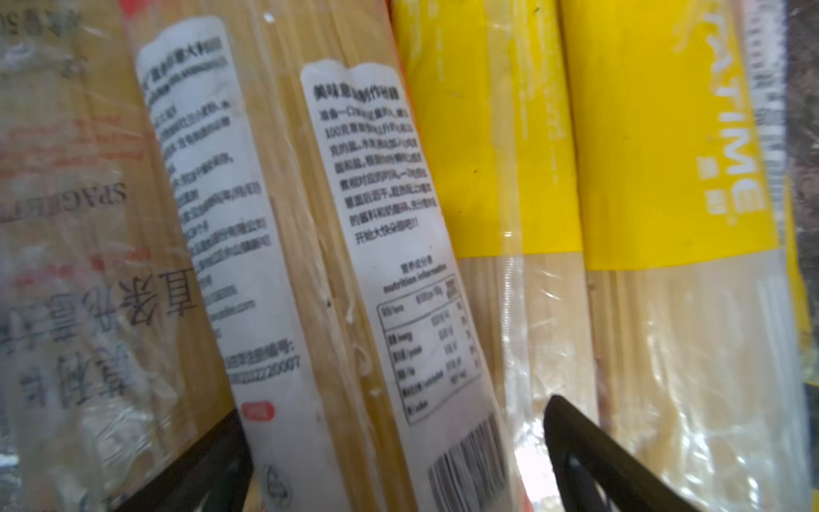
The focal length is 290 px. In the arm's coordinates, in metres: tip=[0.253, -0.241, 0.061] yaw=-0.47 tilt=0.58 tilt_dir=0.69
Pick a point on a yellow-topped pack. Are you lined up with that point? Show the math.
Yellow-topped pack: at (486, 155)
Going straight down, the gripper lands at: (399, 413)
Error right in the picture ~ 0.039 m
Error up in the picture ~ 0.087 m
Picture right, in the arm's axes = (cos(yaw), sin(yaw)) = (cos(-0.47), sin(-0.47)) = (0.892, -0.453)
Picture up, in the arm's axes = (-sin(yaw), cos(yaw)) = (0.453, 0.892)
Move = error right * picture right + error up * picture up = 0.039 * (0.892, -0.453) + 0.087 * (0.453, 0.892) = (0.074, 0.060) m
Goal = tip + move = (0.253, -0.241) + (0.074, 0.060) = (0.327, -0.181) m
Length of the move = sqrt(0.074**2 + 0.060**2) = 0.095 m
Lined up (within 0.02 m)? 0.095 >= 0.02, so no
